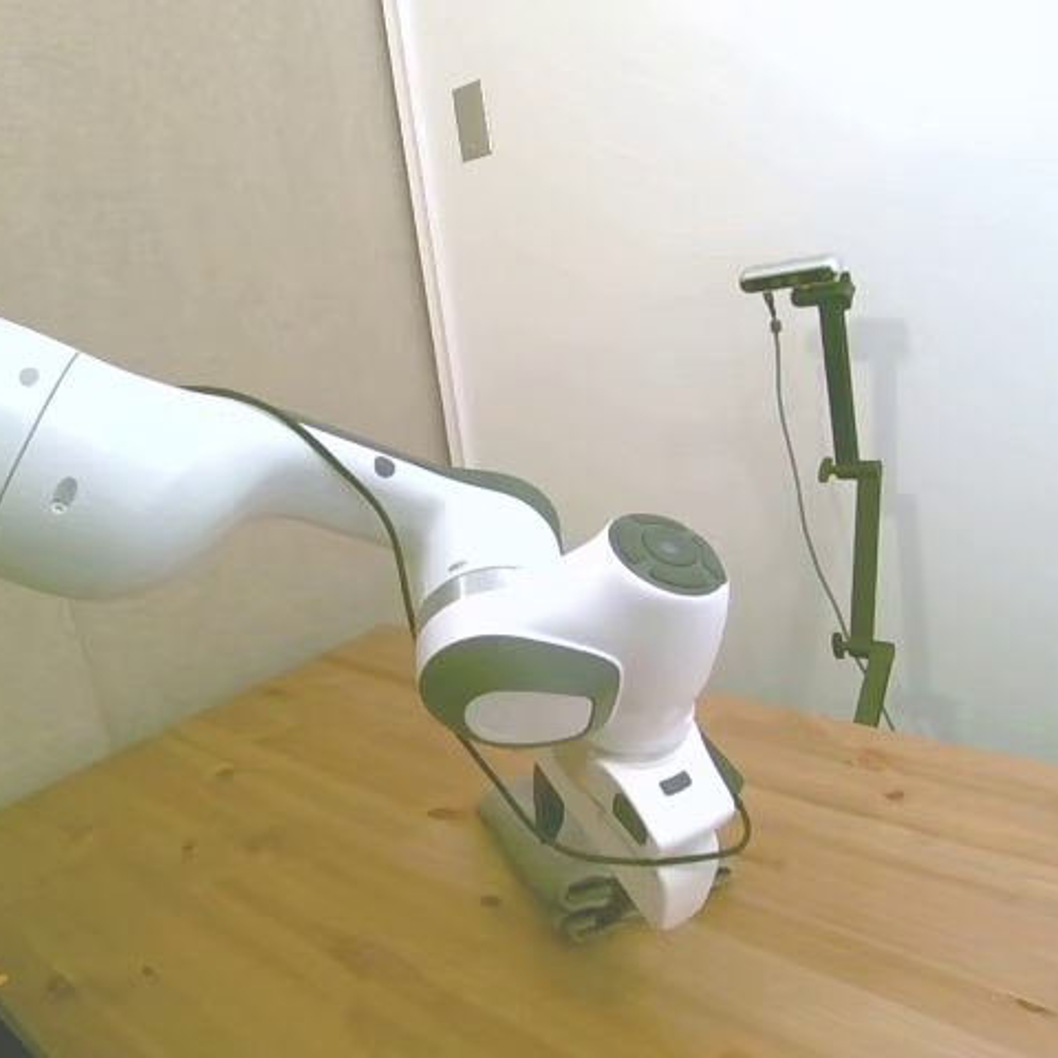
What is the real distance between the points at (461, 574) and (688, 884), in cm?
24.0
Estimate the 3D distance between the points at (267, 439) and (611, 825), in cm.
33.8
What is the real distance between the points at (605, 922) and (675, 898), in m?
0.133
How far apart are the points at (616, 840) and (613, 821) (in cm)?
1.5
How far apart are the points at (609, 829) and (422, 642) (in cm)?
20.6
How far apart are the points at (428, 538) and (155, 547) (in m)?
0.187
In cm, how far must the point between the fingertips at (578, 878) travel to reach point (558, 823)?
4.4
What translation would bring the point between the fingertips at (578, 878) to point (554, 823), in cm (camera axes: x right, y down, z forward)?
-1.9, -4.0, 1.3
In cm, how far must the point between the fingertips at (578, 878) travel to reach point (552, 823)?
4.6
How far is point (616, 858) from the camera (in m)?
0.587
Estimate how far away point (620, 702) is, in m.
0.492
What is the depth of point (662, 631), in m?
0.461
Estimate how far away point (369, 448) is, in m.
0.519
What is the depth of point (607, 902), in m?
0.632
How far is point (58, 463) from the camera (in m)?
0.352
